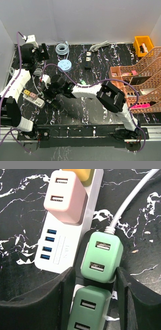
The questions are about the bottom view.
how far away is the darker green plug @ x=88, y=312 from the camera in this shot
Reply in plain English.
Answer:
Estimated at 0.133 m.
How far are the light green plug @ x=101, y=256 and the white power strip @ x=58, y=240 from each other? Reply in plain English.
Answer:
Roughly 0.072 m.
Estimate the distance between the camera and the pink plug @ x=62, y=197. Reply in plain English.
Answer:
I'd estimate 0.149 m.
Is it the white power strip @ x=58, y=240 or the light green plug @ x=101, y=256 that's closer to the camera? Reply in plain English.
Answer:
The light green plug is closest.
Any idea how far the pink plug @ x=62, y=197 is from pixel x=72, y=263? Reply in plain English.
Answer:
Straight line: 0.073 m.
